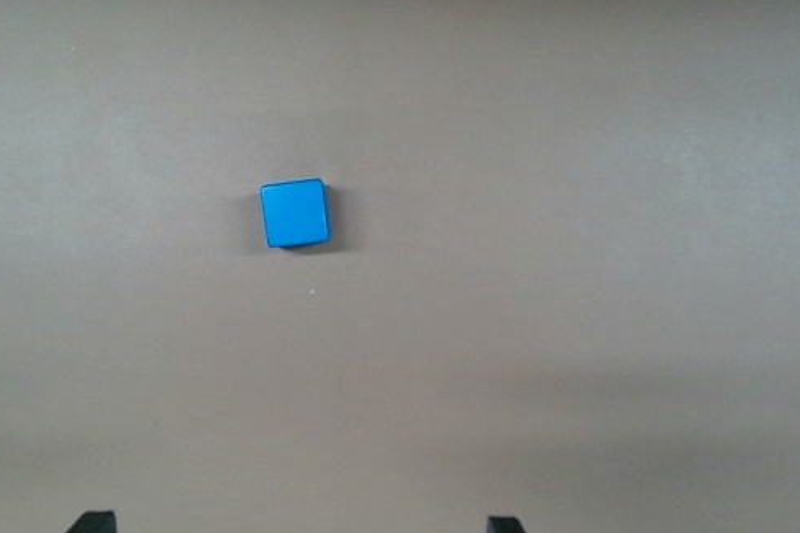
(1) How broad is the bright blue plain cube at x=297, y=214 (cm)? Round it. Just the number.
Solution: 5
